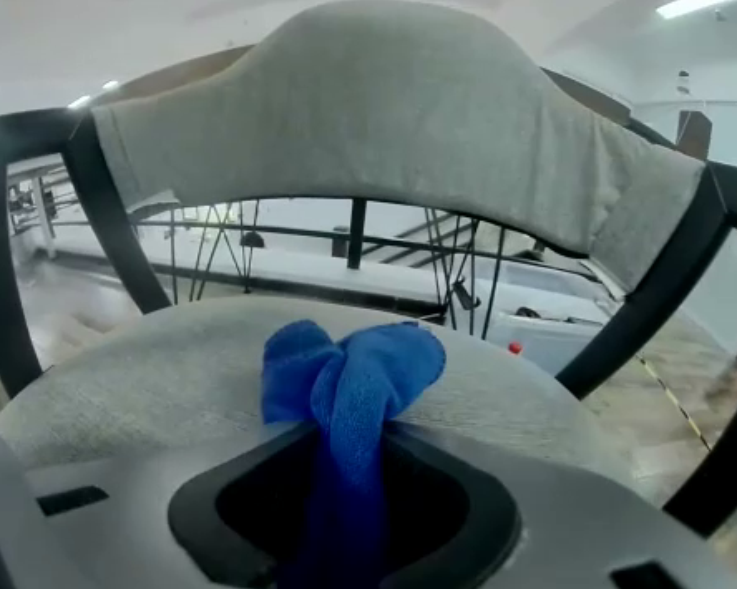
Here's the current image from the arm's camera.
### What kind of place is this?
It is a bright indoor room with pale walls and a wood-look floor.

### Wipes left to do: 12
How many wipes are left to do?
There are 12 wipes left to do.

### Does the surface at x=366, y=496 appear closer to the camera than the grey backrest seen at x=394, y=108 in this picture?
yes

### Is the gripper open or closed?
I can't tell; its fingers aren't clearly visible.

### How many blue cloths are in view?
One.

